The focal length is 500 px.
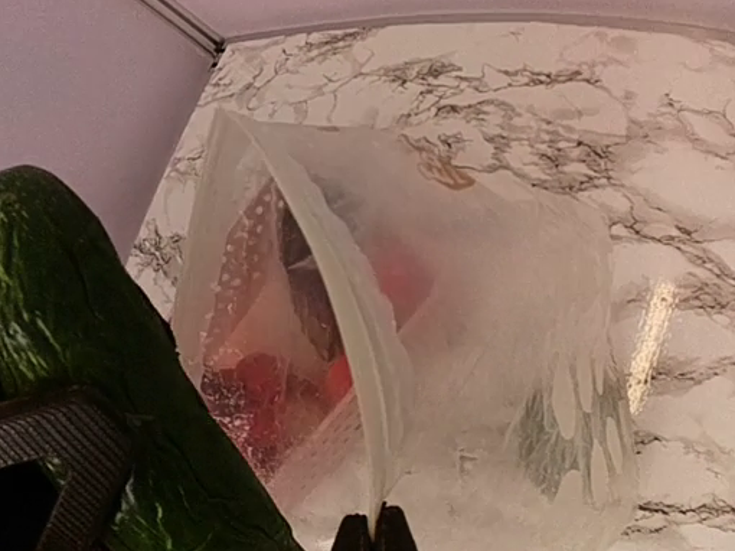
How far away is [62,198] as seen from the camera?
85 mm

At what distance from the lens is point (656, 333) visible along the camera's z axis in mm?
313

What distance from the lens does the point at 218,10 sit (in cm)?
68.3

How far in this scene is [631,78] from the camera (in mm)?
373

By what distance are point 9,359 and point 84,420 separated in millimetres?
20

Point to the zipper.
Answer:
(366,358)

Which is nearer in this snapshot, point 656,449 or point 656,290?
point 656,449

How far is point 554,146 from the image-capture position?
0.396 metres

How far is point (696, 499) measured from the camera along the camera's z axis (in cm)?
26.4

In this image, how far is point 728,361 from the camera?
0.280 m

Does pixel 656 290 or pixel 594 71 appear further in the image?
pixel 594 71

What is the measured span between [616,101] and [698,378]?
23.8 centimetres

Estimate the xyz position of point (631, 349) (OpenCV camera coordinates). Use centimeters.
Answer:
(19.0, 5.3, 32.0)

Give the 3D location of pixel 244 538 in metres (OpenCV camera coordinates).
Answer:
(-0.028, 0.060, 0.100)

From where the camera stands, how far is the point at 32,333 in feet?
0.253

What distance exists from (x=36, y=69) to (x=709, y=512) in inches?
35.43

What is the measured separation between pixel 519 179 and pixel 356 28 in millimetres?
318

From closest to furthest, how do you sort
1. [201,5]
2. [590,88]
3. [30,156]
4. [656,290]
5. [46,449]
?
1. [46,449]
2. [656,290]
3. [590,88]
4. [30,156]
5. [201,5]
